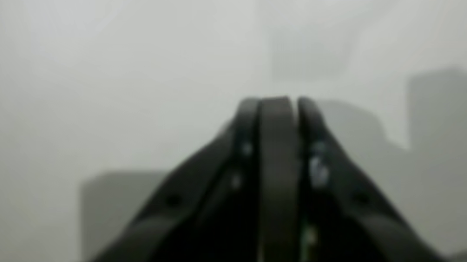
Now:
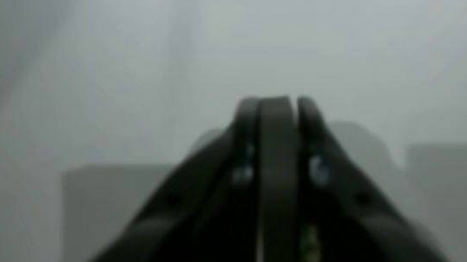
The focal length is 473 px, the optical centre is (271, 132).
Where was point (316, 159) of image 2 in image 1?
on the gripper
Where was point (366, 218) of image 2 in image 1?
on the gripper
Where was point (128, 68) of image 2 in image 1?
out of view
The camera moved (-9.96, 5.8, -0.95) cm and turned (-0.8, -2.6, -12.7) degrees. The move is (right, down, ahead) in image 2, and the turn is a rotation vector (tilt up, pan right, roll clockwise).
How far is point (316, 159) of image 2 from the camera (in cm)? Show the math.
Match in image 1: it moves with the camera, so can't triangulate
Depth: about 9.4 cm
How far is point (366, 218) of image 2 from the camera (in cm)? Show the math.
Match in image 1: it moves with the camera, so can't triangulate
Depth: about 7.8 cm
